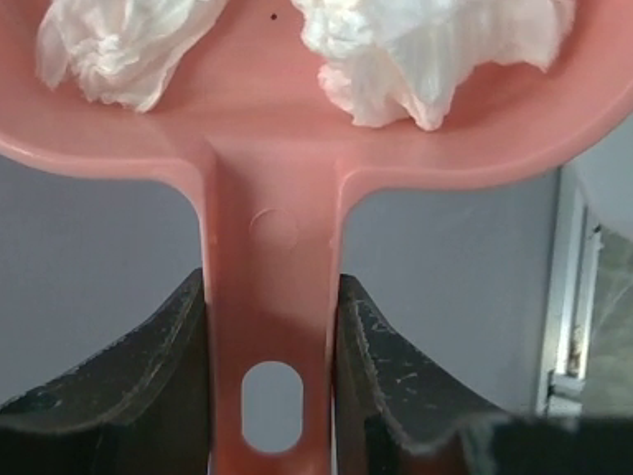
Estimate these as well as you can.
- Tell me the distance between the camera and the surface at (x=586, y=126). In mm, please. Return JSON.
- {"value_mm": 108}
- Tell me the distance between the camera and the surface at (x=122, y=132). In mm, please. Return JSON.
- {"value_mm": 120}
- Tell me the distance between the camera and the surface at (x=320, y=404). In mm, please. Return JSON.
- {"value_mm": 129}
- Tell me the distance between the camera and the surface at (x=266, y=327). In mm, please. Return JSON.
- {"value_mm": 125}
- Tell me the distance between the camera and the surface at (x=427, y=223). In mm, please. Return JSON.
- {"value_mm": 374}
- Tell me the distance between the camera and the surface at (x=228, y=233). In mm, please. Return JSON.
- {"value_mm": 119}
- Quick one: depth of the surface at (x=137, y=112)? In mm, please. Return JSON.
- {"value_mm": 128}
